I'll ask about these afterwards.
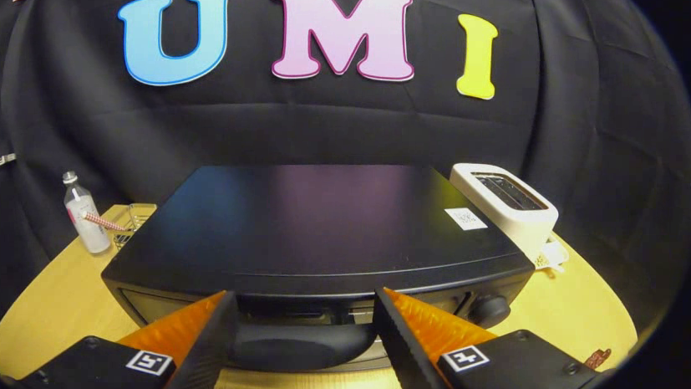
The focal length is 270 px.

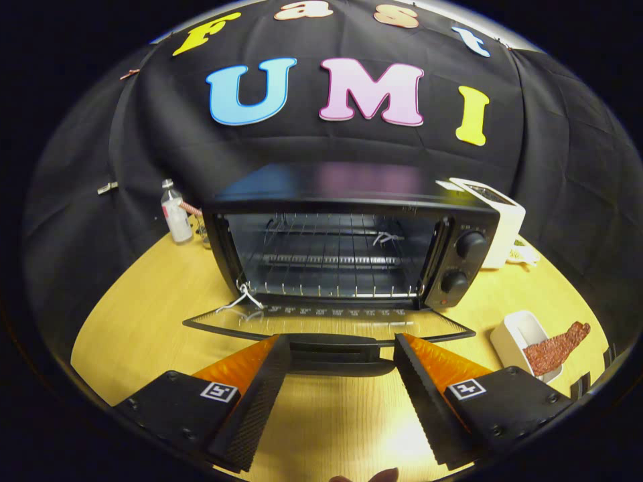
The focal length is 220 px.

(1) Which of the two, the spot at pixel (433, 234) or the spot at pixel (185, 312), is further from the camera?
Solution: The spot at pixel (185, 312).
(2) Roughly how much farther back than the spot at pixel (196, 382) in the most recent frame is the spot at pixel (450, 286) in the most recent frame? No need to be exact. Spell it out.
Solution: Seven inches.
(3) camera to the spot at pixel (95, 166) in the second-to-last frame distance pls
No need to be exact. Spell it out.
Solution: Twenty inches.
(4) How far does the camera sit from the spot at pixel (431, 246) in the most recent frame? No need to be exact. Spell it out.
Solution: Nine inches.
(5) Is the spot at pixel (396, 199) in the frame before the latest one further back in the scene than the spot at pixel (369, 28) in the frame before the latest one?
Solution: No.
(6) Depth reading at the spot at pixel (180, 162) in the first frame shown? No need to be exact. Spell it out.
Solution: Twenty-four inches.
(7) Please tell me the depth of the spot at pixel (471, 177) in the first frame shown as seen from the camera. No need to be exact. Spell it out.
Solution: Sixteen inches.
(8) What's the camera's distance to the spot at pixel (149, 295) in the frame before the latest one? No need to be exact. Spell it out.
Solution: Five inches.
